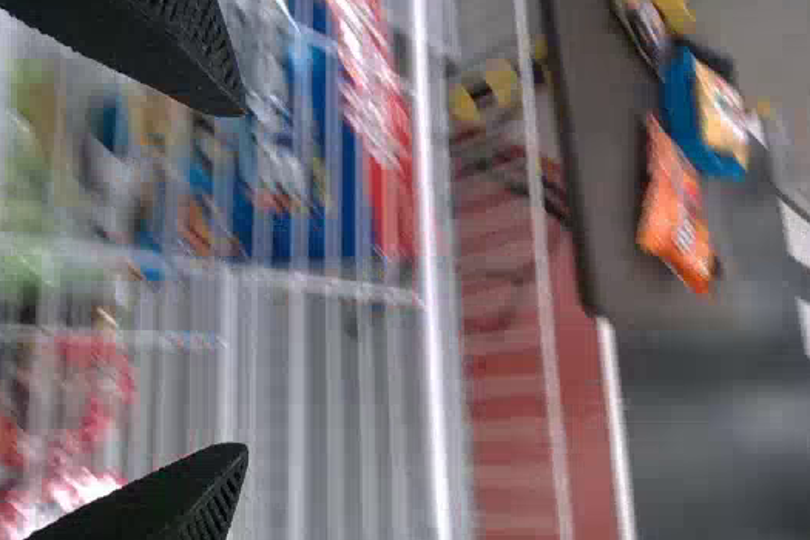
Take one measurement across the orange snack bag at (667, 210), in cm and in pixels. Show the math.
True size ≈ 34.4 cm
Endpoints: (648, 116), (682, 279)
Size in the image = √((682 − 648)² + (279 − 116)²) = 167 px
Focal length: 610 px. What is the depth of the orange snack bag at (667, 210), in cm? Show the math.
Depth = focal length × true size ÷ size in the image = 610 × 34.4 ÷ 167 = 125.7 cm
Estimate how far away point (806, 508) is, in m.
4.17
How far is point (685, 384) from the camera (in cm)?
326.0
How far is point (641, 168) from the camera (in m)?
1.21
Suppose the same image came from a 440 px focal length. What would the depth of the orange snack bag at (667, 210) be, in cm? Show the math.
Depth = focal length × true size ÷ size in the image = 440 × 34.4 ÷ 167 = 90.6 cm
